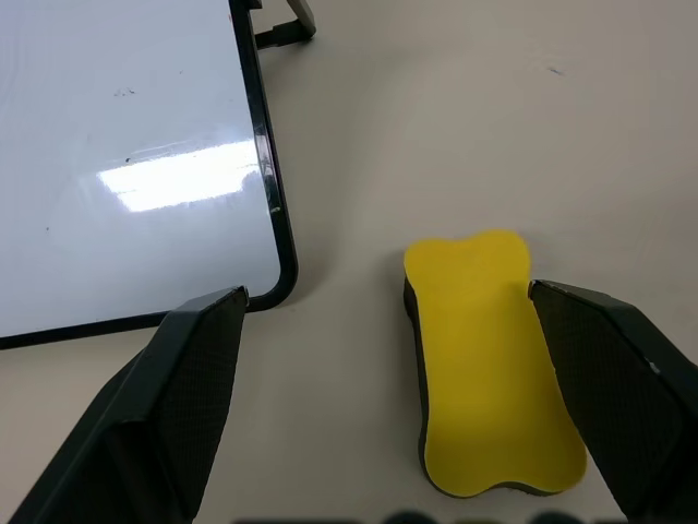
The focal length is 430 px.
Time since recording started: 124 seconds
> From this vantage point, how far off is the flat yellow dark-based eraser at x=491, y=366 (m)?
I'd estimate 0.101 metres.
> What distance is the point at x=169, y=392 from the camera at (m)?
Its depth is about 0.063 metres.
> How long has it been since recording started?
124 seconds
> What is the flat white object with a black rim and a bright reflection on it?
A whiteboard
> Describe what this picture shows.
A yellow eraser with a dark base lies on a pale surface between two black gripper fingers. Part of a black-framed whiteboard is at the upper left, with a bright light reflected in it.
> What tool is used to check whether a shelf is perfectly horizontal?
A spirit level
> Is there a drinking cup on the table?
No, there is no drinking cup in view.
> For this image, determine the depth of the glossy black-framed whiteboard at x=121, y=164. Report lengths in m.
Depth: 0.122 metres.
